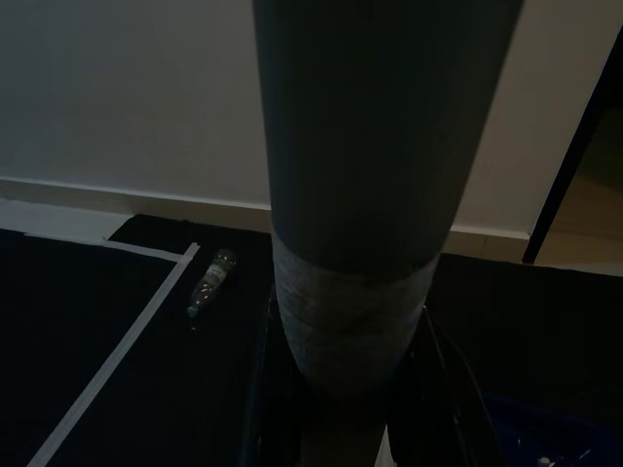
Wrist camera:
**For this photo, is point x=147, y=339 or point x=400, y=96 closer to the camera?**
point x=400, y=96

**For this photo, is point x=121, y=372 or the bottle at x=209, y=282 closer to the camera?**
point x=121, y=372

**For this photo, is point x=319, y=437 or point x=311, y=94 closer to the camera?**
point x=311, y=94

**need distance the bottle at x=209, y=282 to point x=343, y=33**
88.8 cm

**How far off is point x=343, y=33 from whoever took this picture?**
4.6 cm

**Point x=429, y=256 is how far from the camera?**
5.9 cm

